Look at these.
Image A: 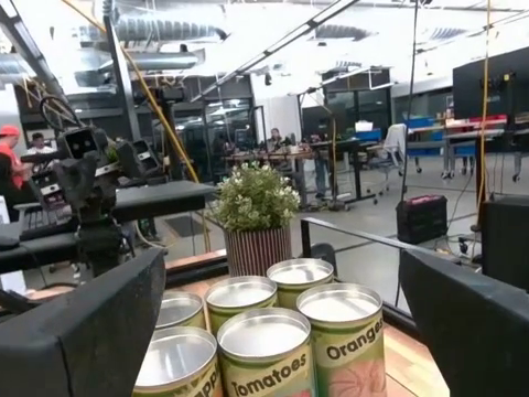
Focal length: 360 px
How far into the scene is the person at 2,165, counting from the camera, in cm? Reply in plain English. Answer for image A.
292 centimeters from the camera.
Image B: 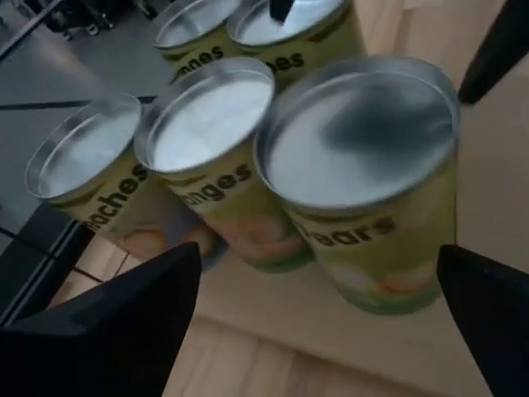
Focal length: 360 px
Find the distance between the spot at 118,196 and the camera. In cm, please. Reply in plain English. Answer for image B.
Estimated at 18 centimeters.
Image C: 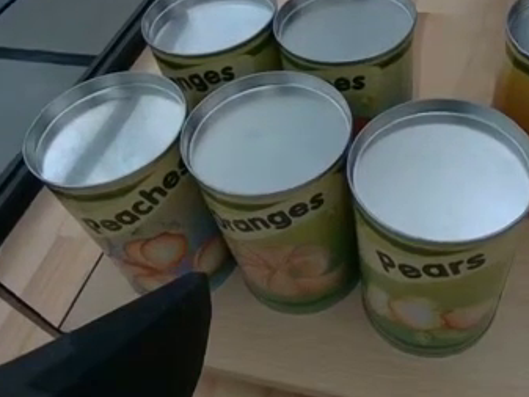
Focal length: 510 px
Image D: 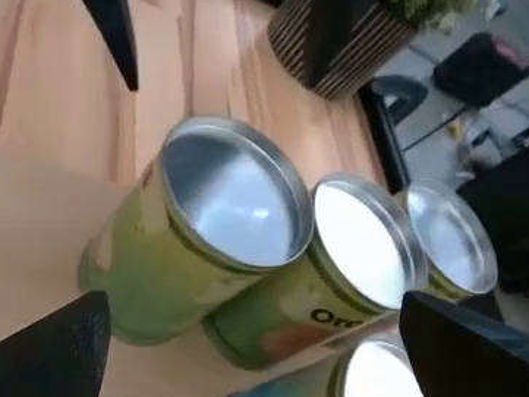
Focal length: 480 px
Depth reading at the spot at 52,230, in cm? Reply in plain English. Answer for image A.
The spot at 52,230 sits about 99 centimeters away.
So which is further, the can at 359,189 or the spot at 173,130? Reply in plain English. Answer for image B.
The spot at 173,130 is further away.
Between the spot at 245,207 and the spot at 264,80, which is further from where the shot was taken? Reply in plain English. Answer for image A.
The spot at 264,80 sits farther back.
